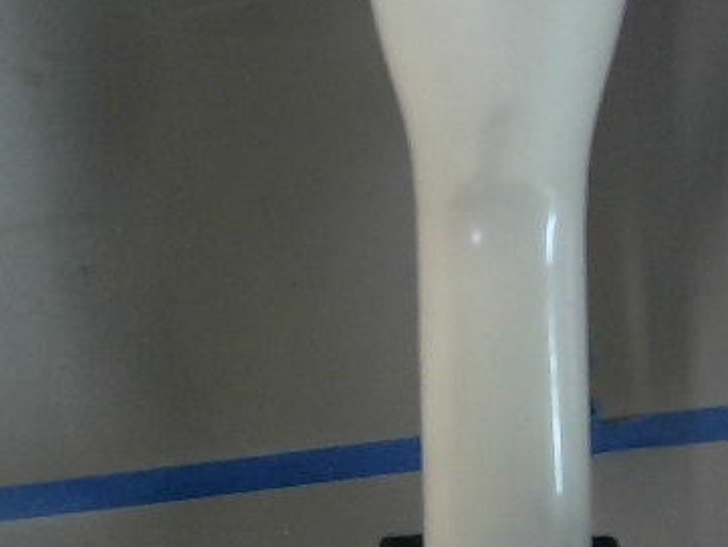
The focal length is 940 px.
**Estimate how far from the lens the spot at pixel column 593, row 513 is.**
24.0 centimeters

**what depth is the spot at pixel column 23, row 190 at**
21.6 centimeters

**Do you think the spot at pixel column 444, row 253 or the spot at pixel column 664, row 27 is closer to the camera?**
the spot at pixel column 444, row 253

